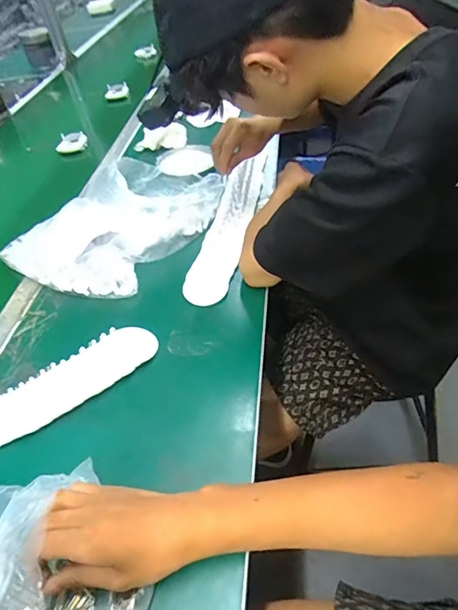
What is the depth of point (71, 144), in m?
1.016
